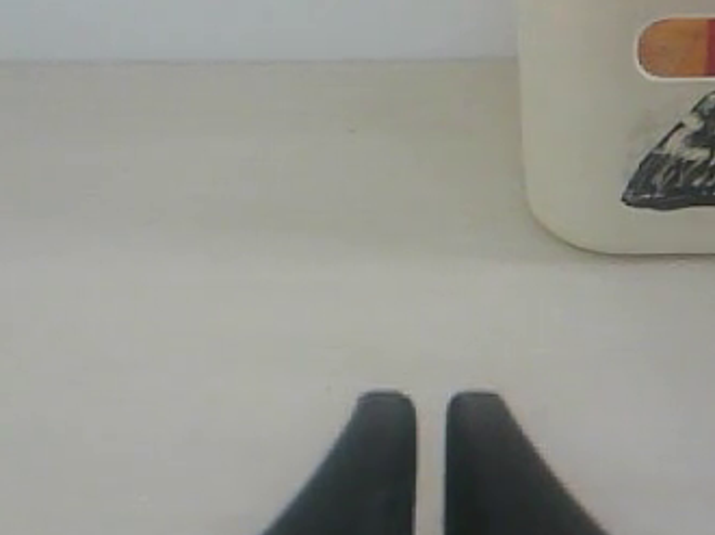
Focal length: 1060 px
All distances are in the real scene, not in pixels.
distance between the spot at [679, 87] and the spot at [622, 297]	0.094 meters
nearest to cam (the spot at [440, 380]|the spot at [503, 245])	The spot at [440, 380]
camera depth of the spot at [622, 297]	0.455 meters
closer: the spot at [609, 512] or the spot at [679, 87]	The spot at [609, 512]
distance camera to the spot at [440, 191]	0.544 meters
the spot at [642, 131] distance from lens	0.432 meters
